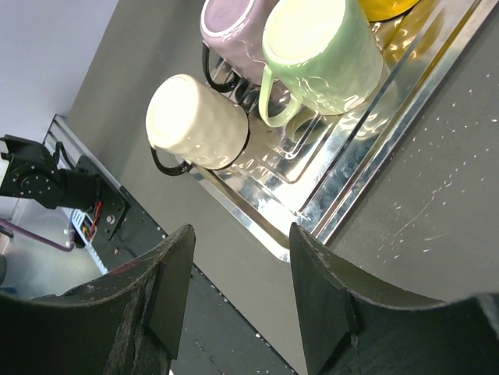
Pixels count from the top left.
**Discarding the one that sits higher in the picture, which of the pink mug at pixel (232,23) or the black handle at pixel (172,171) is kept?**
the black handle

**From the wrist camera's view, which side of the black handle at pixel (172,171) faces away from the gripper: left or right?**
left

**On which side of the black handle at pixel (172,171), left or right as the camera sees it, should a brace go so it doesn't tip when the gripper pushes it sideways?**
left

